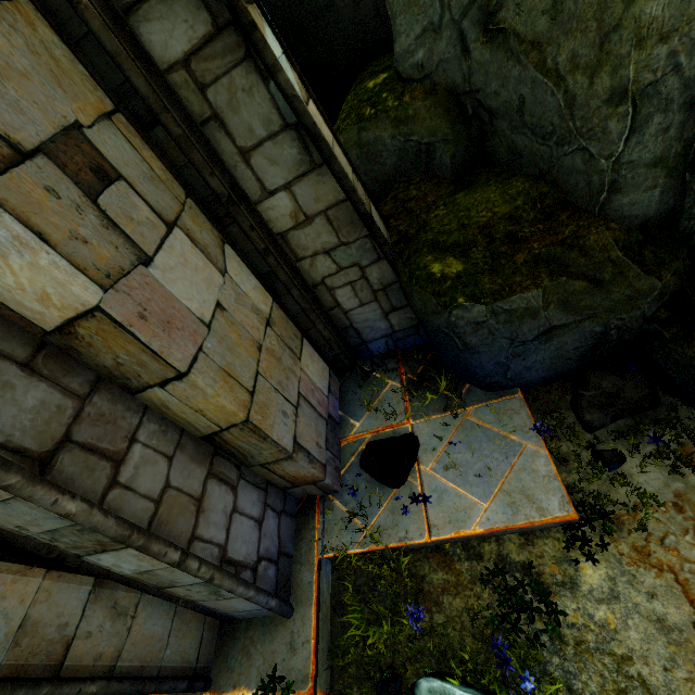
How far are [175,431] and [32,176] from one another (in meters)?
1.74

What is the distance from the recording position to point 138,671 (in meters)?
2.62

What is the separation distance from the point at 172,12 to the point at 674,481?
4.84 m

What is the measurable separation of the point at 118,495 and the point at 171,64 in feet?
9.46

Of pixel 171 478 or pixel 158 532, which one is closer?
pixel 158 532

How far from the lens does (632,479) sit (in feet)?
9.07

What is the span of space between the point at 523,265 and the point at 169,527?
335 centimetres

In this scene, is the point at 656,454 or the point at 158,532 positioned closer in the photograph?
the point at 158,532

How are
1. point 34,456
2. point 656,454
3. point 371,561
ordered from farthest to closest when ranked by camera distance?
point 371,561, point 656,454, point 34,456

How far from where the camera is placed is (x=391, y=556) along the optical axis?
3.15 metres

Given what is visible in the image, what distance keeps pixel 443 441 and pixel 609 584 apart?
5.06ft

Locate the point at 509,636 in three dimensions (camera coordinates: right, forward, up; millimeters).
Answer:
(1158, 2479, -2064)

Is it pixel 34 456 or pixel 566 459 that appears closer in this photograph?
pixel 34 456

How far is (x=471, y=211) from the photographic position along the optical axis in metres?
3.38

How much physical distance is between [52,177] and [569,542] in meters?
4.09

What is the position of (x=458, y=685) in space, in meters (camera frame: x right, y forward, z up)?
(0.75, 2.34, -2.28)

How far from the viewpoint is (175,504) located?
2.41m

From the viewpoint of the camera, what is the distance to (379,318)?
418 centimetres

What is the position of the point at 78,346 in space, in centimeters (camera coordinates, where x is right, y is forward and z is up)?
(-156, 202, 0)

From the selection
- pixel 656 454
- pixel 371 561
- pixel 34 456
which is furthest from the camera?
pixel 371 561

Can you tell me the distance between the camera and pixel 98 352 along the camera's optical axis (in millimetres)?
2055

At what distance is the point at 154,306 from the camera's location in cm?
216

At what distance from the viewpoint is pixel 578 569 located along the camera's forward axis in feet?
8.46
